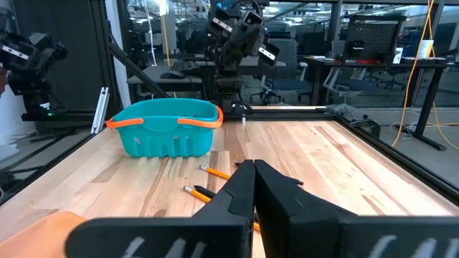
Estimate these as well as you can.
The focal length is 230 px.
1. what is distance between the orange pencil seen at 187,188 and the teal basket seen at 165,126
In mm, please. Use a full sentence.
Taking depth into account, the orange pencil seen at 187,188 and the teal basket seen at 165,126 are 134 millimeters apart.
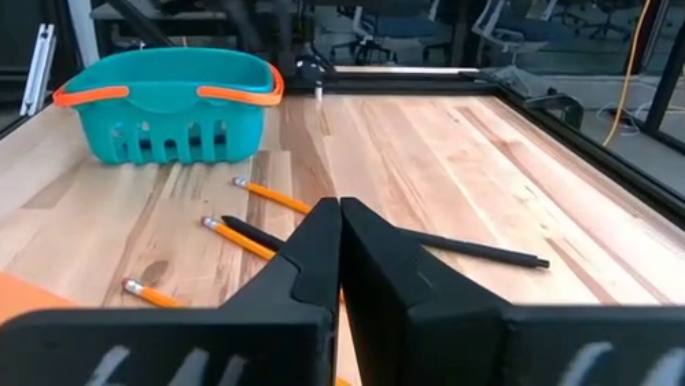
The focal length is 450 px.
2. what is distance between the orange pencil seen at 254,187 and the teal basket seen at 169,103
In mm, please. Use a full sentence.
Taking depth into account, the orange pencil seen at 254,187 and the teal basket seen at 169,103 are 121 millimeters apart.
